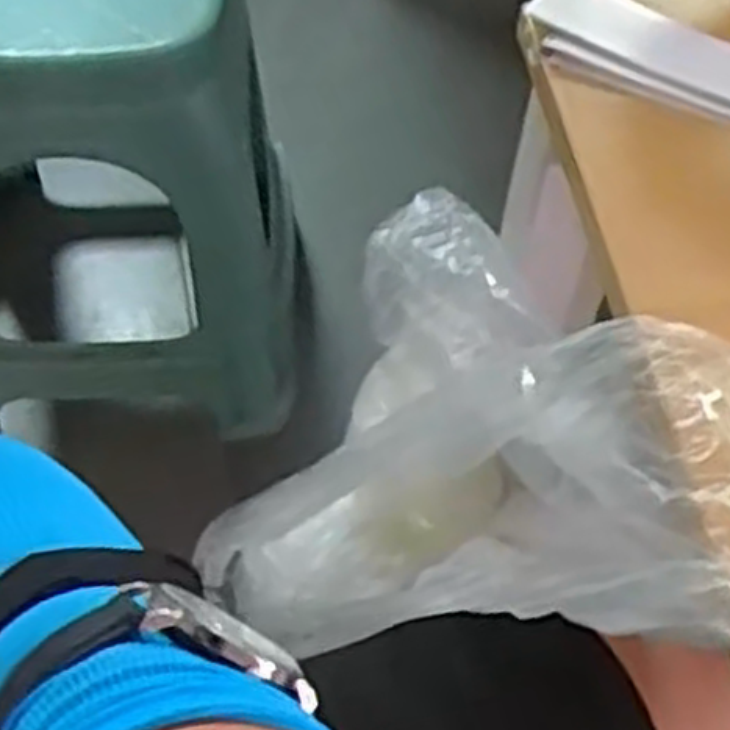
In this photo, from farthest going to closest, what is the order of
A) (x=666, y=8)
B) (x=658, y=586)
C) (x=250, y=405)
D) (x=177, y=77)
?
(x=250, y=405) → (x=177, y=77) → (x=666, y=8) → (x=658, y=586)

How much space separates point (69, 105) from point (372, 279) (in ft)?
1.410

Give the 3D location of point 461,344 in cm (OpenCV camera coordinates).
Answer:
(5.1, -1.0, 62.3)

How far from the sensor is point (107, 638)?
230 millimetres

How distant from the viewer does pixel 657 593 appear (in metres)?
0.429

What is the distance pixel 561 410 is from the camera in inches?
19.49

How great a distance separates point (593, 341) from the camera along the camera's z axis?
481 millimetres

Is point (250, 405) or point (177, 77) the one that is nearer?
point (177, 77)

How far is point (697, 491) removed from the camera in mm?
423

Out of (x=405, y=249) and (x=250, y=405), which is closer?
(x=405, y=249)

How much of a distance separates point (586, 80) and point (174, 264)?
3.226 ft

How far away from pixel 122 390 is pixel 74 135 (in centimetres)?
30.9

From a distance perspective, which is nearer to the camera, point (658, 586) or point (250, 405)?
point (658, 586)

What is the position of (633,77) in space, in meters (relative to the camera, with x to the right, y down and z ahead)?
(0.122, -0.131, 0.550)

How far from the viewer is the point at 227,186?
107.7cm

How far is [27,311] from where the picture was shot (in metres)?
1.519

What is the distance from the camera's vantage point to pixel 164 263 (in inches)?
57.90

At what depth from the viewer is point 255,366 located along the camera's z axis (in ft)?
3.981

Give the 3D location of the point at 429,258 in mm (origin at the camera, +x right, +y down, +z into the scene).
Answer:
(33, -55, 620)

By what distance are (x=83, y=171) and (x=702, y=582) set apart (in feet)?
4.128

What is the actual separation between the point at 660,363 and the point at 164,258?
1093 millimetres

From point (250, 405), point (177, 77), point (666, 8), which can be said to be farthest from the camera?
point (250, 405)

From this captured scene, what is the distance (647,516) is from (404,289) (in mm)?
246
